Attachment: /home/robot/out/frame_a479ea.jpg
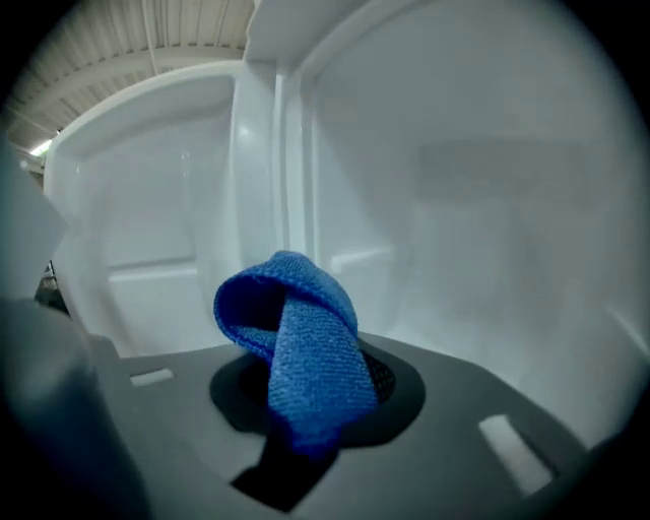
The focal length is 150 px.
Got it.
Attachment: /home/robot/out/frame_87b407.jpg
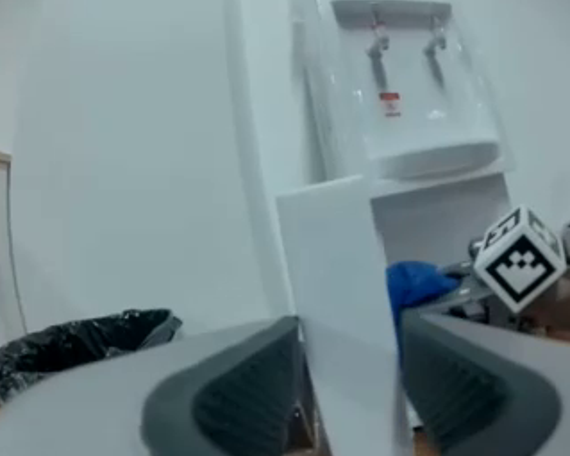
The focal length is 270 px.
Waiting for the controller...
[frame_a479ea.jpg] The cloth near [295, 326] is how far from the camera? ~6cm
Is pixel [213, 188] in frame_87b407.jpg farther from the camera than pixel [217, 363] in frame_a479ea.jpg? Yep
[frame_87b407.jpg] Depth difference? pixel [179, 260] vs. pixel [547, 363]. ~38cm
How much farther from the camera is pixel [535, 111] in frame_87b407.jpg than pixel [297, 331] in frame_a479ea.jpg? 52cm
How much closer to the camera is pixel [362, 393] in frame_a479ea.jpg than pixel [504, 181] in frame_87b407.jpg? 33cm
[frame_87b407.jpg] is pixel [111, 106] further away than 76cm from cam Nope
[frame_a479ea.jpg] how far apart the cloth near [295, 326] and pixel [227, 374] ~4cm
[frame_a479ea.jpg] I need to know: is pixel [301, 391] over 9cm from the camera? Nope
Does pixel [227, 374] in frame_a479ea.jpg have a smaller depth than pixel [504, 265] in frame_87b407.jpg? Yep
